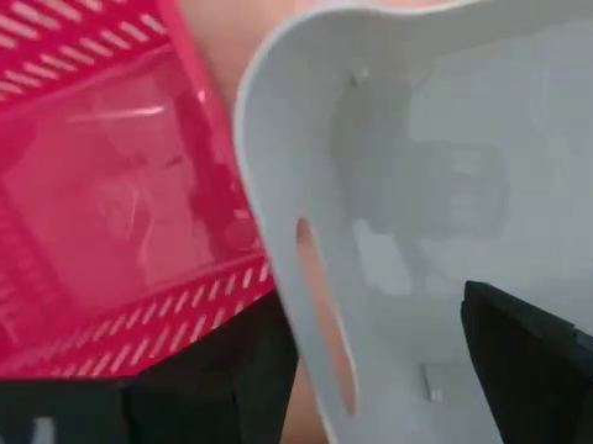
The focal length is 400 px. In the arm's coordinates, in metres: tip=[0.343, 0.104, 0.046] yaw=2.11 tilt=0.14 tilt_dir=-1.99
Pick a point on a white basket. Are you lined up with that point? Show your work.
White basket: pixel (496, 141)
Where the gripper would land: (387, 237)
Gap right in the image ≈ 0.040 m
Gap up in the image ≈ 0.039 m
Image right, in the arm's axes = (cos(yaw), sin(yaw)) = (cos(2.11), sin(2.11)) = (-0.513, 0.858)
Image up, in the arm's axes = (-sin(yaw), cos(yaw)) = (-0.858, -0.513)
Move = gap right · image right + gap up · image up = 0.040 · (-0.513, 0.858) + 0.039 · (-0.858, -0.513) = (-0.054, 0.014) m
Target = tip + move = (0.343, 0.104) + (-0.054, 0.014) = (0.289, 0.118) m
Distance to move = √((-0.054)² + 0.014²) = 0.056 m
Lined up (within 0.02 m)? 0.056 ≥ 0.02, so no
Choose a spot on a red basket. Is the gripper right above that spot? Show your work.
Red basket: pixel (111, 263)
Where the gripper would land: (387, 237)
Gap right in the image ≈ -0.117 m
Gap up in the image ≈ -0.014 m
Image right, in the arm's axes = (cos(yaw), sin(yaw)) = (cos(2.11), sin(2.11)) = (-0.513, 0.858)
Image up, in the arm's axes = (-sin(yaw), cos(yaw)) = (-0.858, -0.513)
Move = gap right · image right + gap up · image up = -0.117 · (-0.513, 0.858) + (-0.014) · (-0.858, -0.513) = (0.072, -0.093) m
Target = tip + move = (0.343, 0.104) + (0.072, -0.093) = (0.415, 0.011) m
Distance to move = √(0.072² + (-0.093)²) = 0.118 m
Lined up (within 0.02 m)? 0.118 ≥ 0.02, so no
